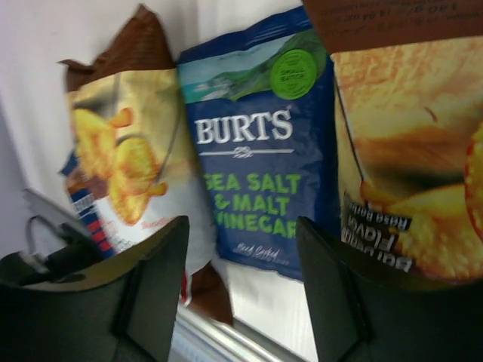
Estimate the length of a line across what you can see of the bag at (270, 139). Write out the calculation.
Physical size ≈ 17.0 cm
Opposite edges: (246, 30), (299, 264)
Size in the image = √((299 − 246)² + (264 − 30)²) = 240 px
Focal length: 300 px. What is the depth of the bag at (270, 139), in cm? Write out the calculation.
Distance from the camera = focal length × physical size / size in the image = 300 × 17.0 / 240 = 21.2 cm
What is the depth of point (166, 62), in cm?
22.8
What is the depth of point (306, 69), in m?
0.18
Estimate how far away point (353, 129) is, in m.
0.11
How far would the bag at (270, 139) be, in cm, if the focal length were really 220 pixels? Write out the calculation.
Distance from the camera = focal length × physical size / size in the image = 220 × 17.0 / 240 = 15.6 cm
